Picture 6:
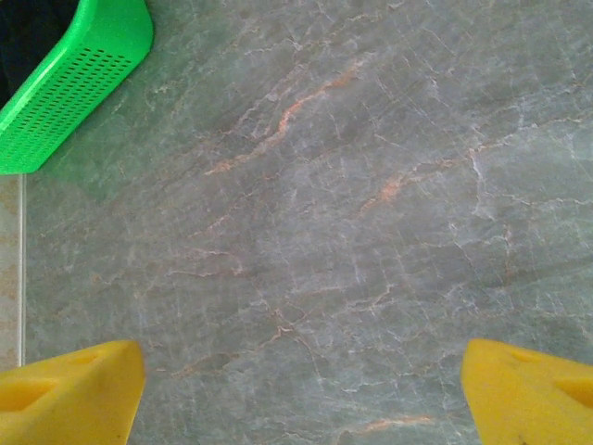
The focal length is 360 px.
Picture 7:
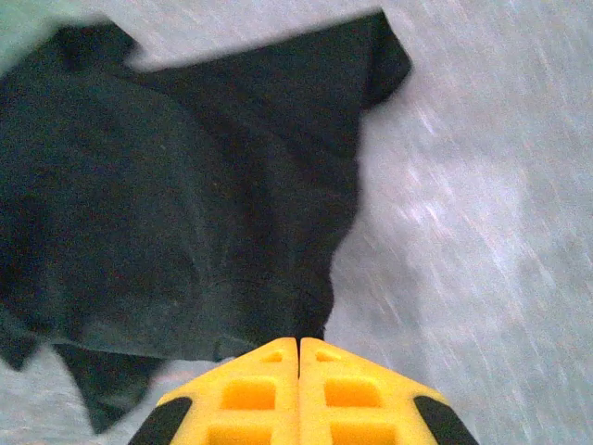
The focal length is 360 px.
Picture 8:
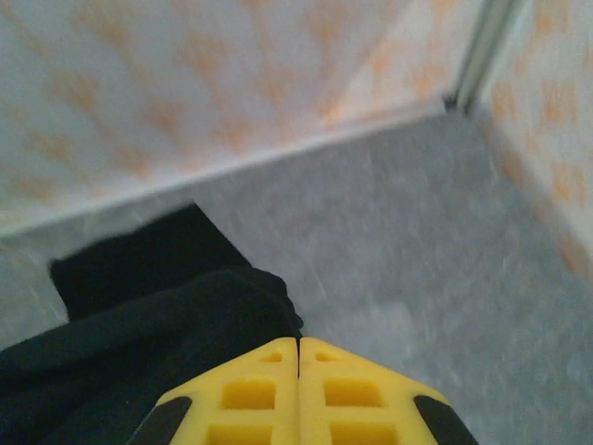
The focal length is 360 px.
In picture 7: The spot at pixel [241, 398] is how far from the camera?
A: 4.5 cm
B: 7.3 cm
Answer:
B: 7.3 cm
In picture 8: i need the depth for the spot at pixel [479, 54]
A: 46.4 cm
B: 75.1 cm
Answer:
A: 46.4 cm
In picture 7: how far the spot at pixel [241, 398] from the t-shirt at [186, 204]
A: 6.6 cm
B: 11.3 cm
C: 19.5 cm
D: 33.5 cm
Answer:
C: 19.5 cm
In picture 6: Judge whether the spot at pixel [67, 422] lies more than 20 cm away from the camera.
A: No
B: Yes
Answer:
A: No
